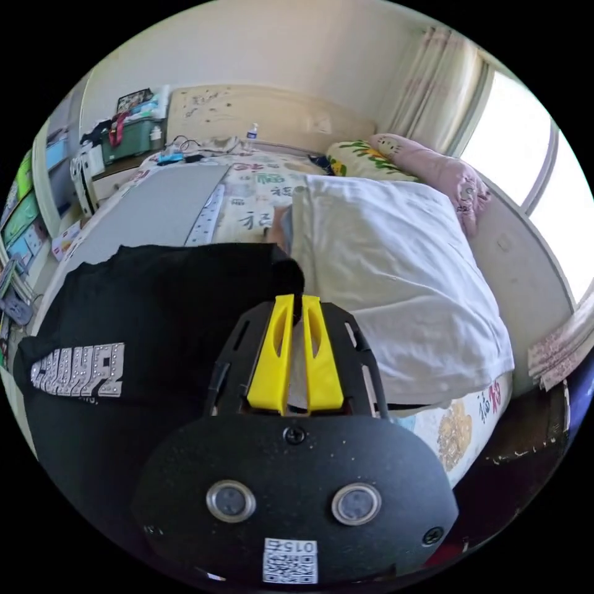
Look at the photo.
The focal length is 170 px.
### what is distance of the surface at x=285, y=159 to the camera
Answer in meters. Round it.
Looks like 1.01 m.

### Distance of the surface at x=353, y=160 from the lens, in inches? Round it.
The camera is 31 in from the surface at x=353, y=160.

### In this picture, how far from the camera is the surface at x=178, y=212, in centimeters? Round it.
43 cm, roughly.

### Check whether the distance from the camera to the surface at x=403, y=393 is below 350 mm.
yes

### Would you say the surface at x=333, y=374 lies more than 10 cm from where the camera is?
no

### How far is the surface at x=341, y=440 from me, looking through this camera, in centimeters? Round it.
Its depth is about 4 cm.

